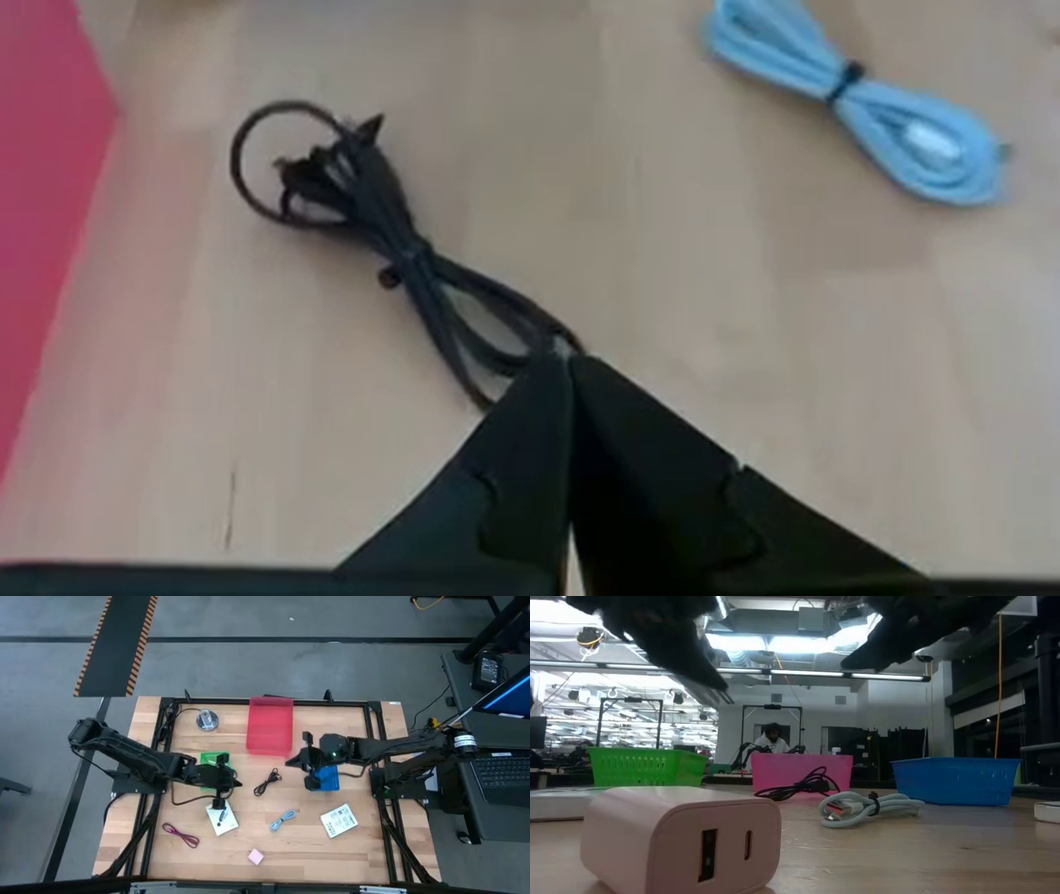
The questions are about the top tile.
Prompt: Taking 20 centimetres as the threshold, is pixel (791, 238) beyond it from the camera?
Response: Yes.

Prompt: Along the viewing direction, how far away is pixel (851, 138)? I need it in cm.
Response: 28.2 centimetres.

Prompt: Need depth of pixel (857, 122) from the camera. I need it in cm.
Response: 27.4 centimetres.

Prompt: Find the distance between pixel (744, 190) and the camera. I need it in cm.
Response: 27.4 centimetres.

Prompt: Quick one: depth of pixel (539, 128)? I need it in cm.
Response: 28.9 centimetres.

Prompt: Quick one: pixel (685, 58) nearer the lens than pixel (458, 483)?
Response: No.

